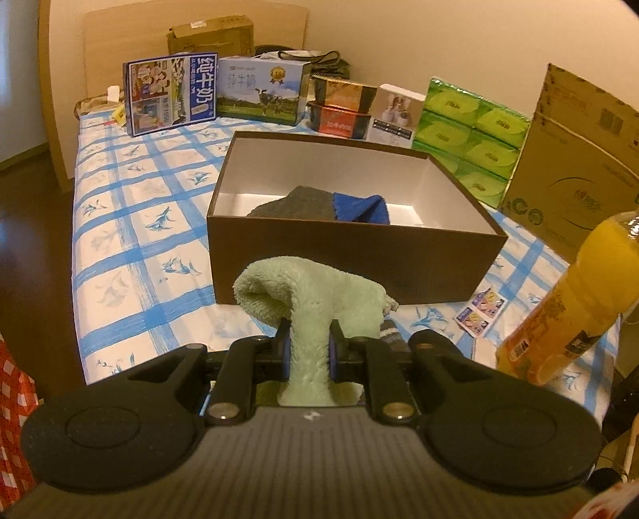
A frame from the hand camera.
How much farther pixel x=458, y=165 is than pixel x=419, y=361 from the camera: 56.0 cm.
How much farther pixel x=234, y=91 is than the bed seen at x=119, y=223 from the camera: 41.1 cm.
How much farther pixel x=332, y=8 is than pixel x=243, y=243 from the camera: 105.9 cm.
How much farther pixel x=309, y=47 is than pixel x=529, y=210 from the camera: 103.8 cm.
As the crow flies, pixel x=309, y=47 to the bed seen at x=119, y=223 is 178.0 cm.
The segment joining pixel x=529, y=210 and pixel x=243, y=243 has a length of 65.4 cm.
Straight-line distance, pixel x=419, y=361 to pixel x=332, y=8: 194.3 cm.
